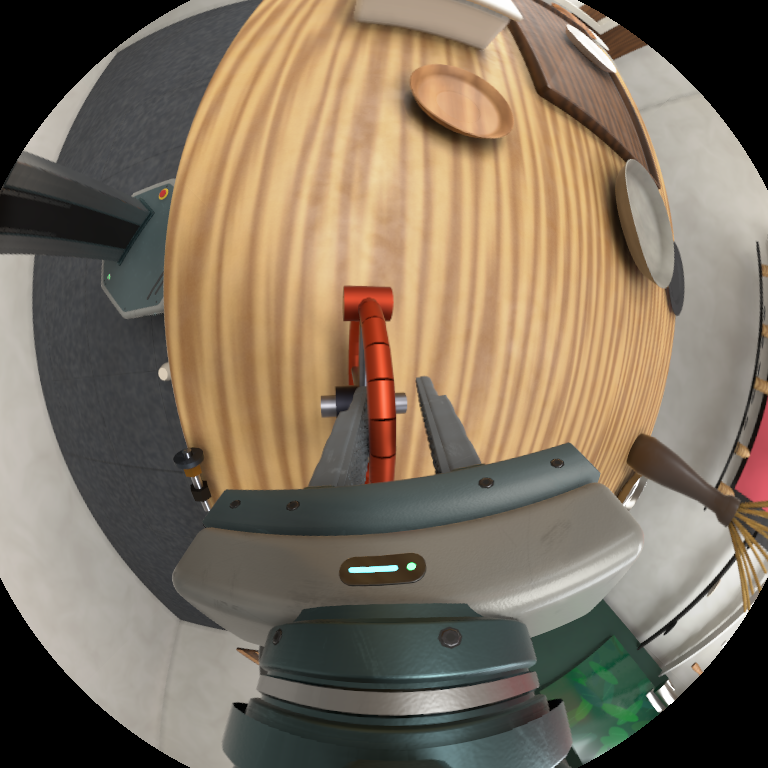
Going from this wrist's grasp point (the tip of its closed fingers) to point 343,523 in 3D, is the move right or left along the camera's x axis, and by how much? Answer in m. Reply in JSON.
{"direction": "left", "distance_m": 0.020}

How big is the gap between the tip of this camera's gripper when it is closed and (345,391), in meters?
0.04

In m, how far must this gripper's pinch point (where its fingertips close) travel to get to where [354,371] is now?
0.10

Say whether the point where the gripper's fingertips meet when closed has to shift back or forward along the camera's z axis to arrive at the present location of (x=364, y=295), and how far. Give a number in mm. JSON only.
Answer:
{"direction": "back", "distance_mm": 28}

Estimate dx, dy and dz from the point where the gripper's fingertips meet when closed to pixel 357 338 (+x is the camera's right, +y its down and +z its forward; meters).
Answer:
(-0.037, -0.058, 0.069)

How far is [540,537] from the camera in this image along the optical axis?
4.3 centimetres

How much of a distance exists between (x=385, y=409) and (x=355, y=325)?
14.3 centimetres

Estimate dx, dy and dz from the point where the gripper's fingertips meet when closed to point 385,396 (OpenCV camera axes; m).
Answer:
(-0.008, -0.002, -0.070)

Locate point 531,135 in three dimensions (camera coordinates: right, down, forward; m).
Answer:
(0.275, -0.464, 0.265)

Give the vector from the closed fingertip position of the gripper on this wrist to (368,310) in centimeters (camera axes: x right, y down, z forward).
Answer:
(-1.9, -5.7, -4.5)

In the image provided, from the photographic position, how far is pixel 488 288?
1.108ft

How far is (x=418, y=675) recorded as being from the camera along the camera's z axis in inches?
0.76

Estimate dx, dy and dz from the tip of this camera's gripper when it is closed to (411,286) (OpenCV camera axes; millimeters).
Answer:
(27, -135, 109)

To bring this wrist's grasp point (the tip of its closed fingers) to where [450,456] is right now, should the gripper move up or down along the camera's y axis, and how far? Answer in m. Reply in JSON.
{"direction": "down", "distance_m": 0.020}

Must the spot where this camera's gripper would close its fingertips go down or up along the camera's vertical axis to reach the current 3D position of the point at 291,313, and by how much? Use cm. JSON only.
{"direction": "up", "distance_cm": 9.6}

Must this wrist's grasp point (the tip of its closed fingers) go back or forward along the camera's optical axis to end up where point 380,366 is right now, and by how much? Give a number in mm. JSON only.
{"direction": "back", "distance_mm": 67}

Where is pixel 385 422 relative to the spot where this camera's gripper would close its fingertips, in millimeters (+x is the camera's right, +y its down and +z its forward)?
(-8, 11, -71)

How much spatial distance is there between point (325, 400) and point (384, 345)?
0.10m

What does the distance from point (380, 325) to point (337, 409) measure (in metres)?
0.09

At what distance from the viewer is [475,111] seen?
0.24 metres
